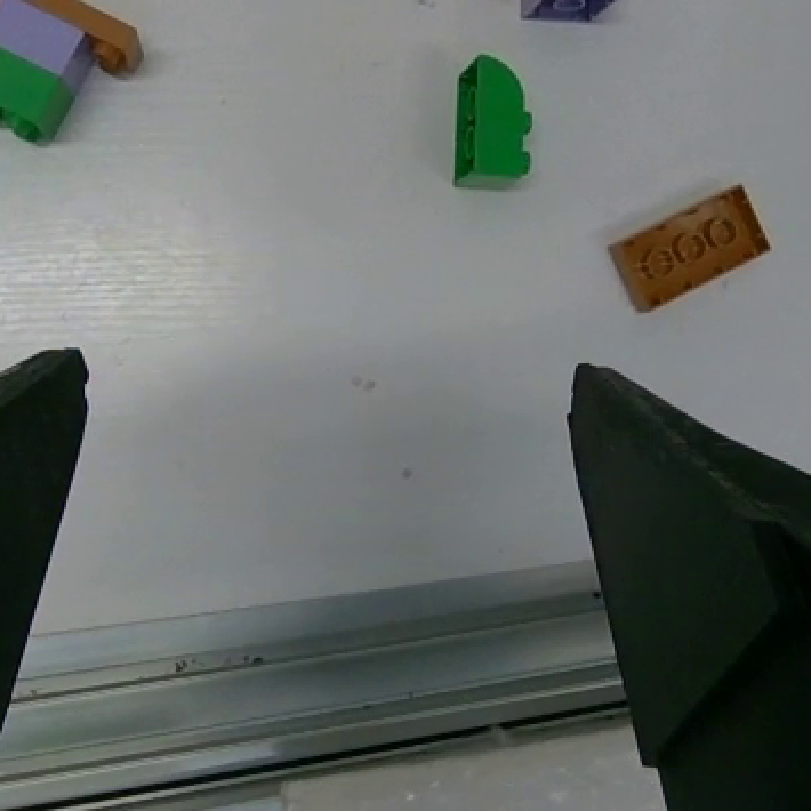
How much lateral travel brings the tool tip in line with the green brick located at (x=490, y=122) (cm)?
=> Just about 5.5 centimetres to the right.
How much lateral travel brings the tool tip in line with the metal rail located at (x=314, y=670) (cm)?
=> Just about 1.2 centimetres to the left.
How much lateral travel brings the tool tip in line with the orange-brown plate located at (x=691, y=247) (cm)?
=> Just about 14.7 centimetres to the right.
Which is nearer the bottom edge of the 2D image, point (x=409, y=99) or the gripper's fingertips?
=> The gripper's fingertips are closer to the bottom edge than point (x=409, y=99).
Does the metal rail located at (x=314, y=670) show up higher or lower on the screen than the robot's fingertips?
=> The metal rail located at (x=314, y=670) is lower in the 2D image.
